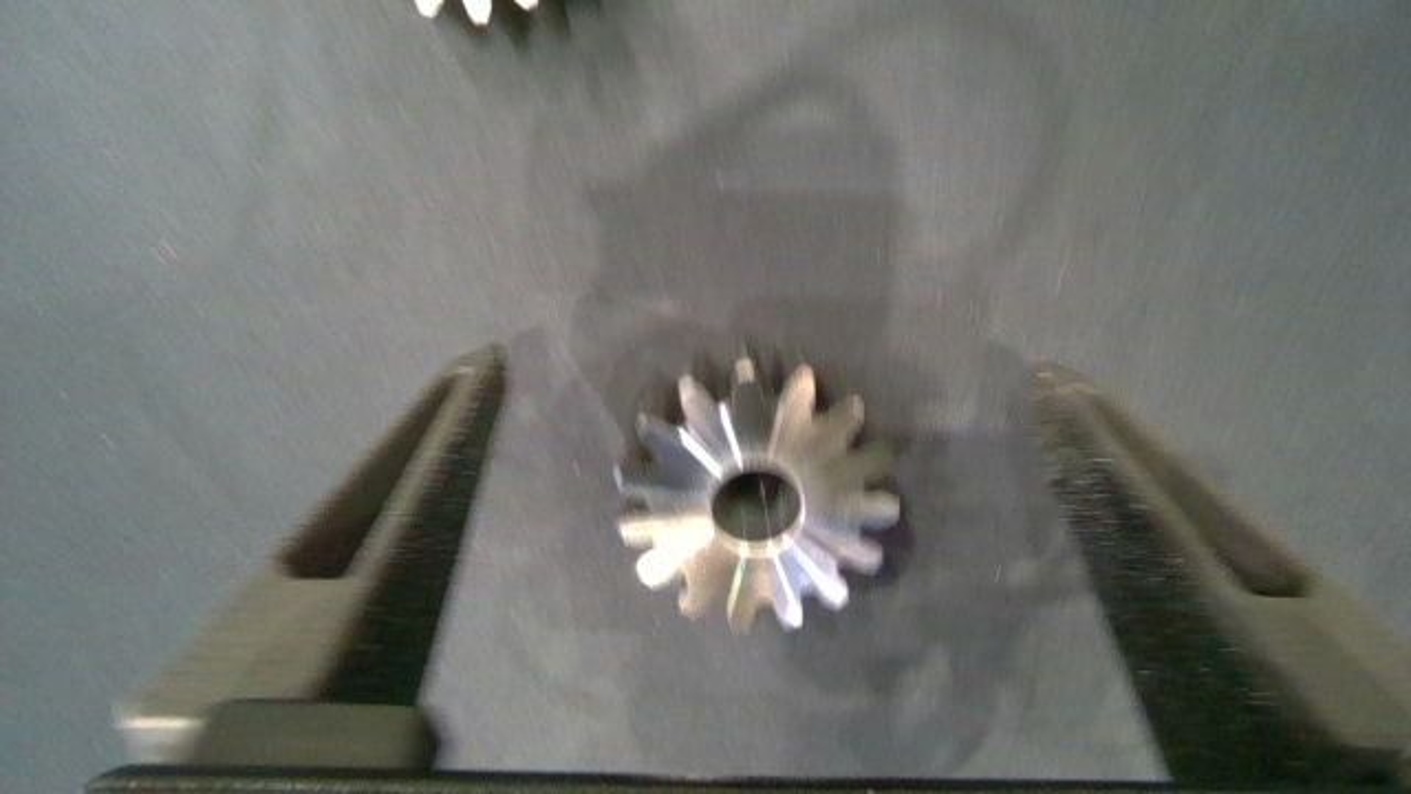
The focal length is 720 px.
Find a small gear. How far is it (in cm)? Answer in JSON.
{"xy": [752, 503], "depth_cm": 14.6}
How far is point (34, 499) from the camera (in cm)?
15.6
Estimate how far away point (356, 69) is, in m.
0.14
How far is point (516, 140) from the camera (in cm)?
13.8
